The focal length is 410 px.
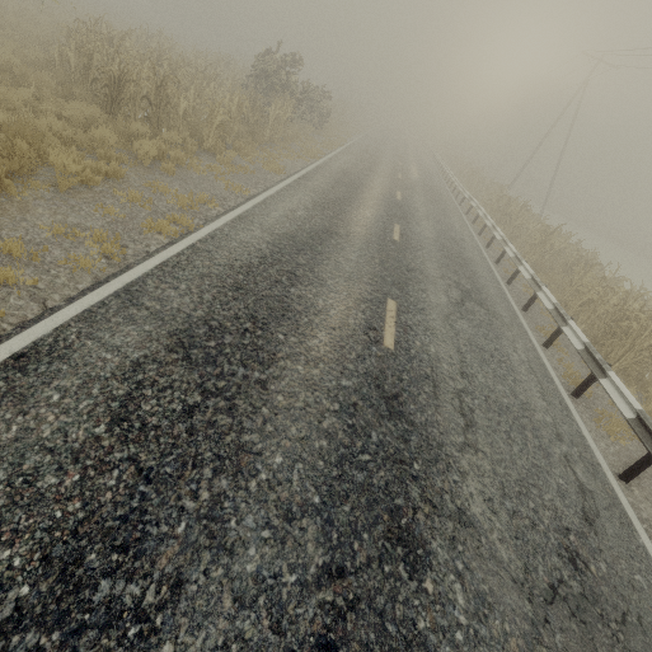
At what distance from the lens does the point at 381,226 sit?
39.0 feet

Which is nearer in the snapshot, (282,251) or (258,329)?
(258,329)

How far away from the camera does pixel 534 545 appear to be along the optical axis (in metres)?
4.39

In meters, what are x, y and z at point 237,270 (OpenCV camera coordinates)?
(-1.43, -0.90, 6.32)

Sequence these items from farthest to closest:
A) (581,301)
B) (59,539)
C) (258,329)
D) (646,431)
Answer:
(581,301) → (646,431) → (258,329) → (59,539)

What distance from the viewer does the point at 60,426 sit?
3.11m

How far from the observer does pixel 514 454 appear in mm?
5546

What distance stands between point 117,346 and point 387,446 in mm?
3023

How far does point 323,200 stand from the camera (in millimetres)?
11836

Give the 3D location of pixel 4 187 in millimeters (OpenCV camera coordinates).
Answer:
(-4843, -2090, 5632)

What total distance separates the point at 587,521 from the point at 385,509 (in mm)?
2900

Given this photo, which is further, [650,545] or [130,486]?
[650,545]

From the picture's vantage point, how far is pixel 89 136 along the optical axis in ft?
28.1

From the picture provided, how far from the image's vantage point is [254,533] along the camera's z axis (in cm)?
312

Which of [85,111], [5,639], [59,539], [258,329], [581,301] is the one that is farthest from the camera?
[581,301]

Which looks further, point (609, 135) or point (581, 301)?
point (609, 135)

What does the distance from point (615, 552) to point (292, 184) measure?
10681 millimetres

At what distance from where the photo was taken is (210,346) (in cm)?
460

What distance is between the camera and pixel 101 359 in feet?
12.5

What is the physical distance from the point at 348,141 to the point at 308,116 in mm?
3231

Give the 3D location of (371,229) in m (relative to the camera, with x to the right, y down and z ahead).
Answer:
(1.23, -2.70, 11.25)
